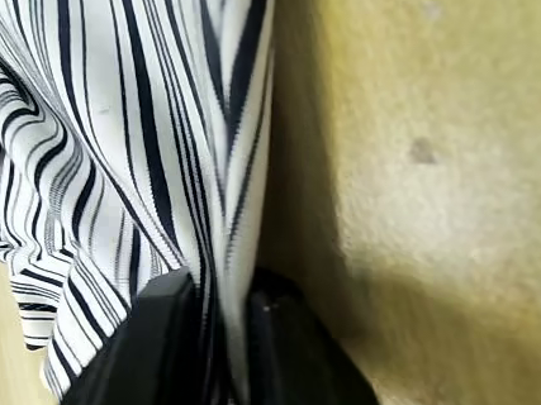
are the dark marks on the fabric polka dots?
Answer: no, they're stripes
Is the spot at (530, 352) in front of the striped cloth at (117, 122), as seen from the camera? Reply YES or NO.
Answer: YES
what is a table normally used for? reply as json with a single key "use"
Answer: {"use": "holding things up on a flat surface"}
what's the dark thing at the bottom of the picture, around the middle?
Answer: it looks like the gripper's dark fingers, closed on some fabric.
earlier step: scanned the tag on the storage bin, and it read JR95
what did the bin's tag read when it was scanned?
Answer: the bin's tag read JR95.
